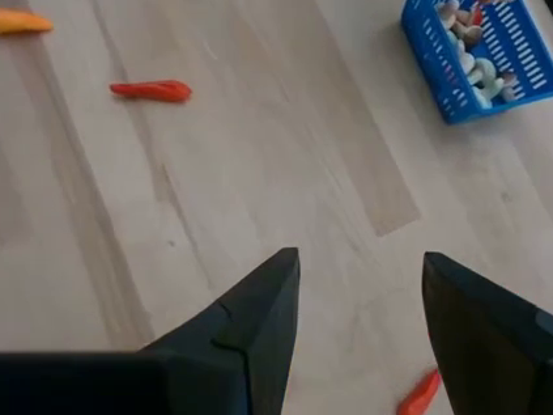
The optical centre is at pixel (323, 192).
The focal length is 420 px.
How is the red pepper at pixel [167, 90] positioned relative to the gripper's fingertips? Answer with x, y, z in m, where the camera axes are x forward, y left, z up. (0.218, 0.133, 0.097)
